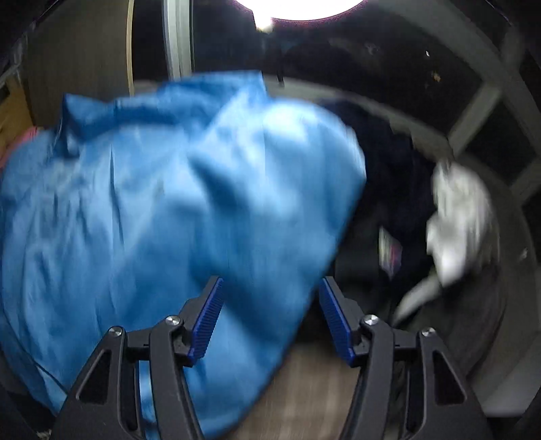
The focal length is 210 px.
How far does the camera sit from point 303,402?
0.16m

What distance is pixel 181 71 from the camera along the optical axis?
1.222 feet

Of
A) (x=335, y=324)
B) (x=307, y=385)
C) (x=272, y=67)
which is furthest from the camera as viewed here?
(x=272, y=67)

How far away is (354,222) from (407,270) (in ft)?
0.30

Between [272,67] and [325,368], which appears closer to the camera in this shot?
[325,368]

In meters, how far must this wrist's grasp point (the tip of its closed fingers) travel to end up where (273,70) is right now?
0.49

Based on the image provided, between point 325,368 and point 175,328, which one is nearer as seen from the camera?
point 175,328

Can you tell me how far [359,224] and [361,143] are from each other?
0.12 metres

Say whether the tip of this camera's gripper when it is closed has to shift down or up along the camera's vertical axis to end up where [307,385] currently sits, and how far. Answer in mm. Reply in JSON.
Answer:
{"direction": "down", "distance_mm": 136}

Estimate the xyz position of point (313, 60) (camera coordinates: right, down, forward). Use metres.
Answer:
(0.101, -0.385, 0.366)

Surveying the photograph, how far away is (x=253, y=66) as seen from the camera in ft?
1.29

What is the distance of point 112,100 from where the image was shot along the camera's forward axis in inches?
12.31

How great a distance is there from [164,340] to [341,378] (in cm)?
21.4

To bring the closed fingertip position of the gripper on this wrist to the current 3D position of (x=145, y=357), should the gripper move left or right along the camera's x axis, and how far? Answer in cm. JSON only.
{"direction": "left", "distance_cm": 5.2}

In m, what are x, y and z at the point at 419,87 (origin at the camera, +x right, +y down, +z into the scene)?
(0.398, -0.367, 0.352)

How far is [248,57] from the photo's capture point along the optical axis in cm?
37.3

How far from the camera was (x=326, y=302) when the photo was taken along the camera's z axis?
0.330 feet

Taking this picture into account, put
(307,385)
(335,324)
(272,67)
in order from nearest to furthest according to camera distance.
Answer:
(335,324), (307,385), (272,67)

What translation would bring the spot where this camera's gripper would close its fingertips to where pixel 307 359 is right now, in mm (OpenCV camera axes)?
(39, 108, 58)

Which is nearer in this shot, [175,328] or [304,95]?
[175,328]

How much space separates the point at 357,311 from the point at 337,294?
0.62 inches

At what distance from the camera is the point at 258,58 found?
1.222 feet

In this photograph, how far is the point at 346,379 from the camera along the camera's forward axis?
17.8cm

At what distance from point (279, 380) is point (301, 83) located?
1.891 feet

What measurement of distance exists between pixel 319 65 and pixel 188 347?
54.7 cm

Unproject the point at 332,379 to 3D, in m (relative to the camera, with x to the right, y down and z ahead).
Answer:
(0.069, 0.172, 0.177)

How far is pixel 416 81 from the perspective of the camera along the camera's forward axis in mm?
340
